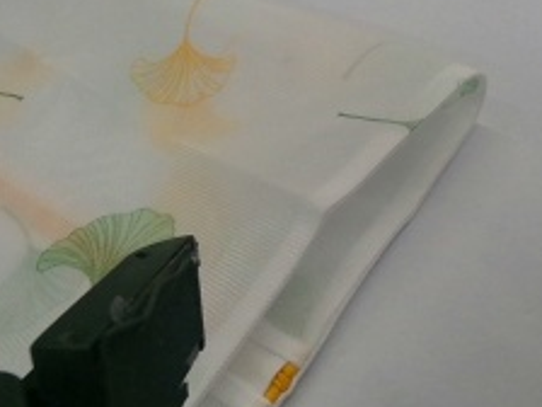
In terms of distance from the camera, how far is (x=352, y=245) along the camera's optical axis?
0.19m

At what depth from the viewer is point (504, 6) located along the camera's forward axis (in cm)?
26.2

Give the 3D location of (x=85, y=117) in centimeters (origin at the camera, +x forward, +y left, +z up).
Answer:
(26.1, 8.3, 3.9)

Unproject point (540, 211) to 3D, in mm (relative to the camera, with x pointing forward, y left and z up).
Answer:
(181, -99, -3)

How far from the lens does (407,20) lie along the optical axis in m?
0.27

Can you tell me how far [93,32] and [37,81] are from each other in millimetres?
40

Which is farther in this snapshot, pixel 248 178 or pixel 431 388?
pixel 248 178

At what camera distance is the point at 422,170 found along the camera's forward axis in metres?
0.20

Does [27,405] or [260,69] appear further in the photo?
[260,69]

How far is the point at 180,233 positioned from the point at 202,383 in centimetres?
6.1

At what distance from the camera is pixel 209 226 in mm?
205

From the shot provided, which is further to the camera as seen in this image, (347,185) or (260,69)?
(260,69)

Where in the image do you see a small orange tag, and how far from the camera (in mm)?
(281, 381), 161 mm

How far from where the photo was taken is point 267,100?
0.24 metres

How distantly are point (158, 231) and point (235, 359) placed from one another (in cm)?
6.4

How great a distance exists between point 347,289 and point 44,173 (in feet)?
0.47

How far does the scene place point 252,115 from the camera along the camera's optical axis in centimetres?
24.1

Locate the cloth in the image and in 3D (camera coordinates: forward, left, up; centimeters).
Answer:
[119,139], at (24.8, 6.5, 2.8)

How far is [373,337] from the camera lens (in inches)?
6.48
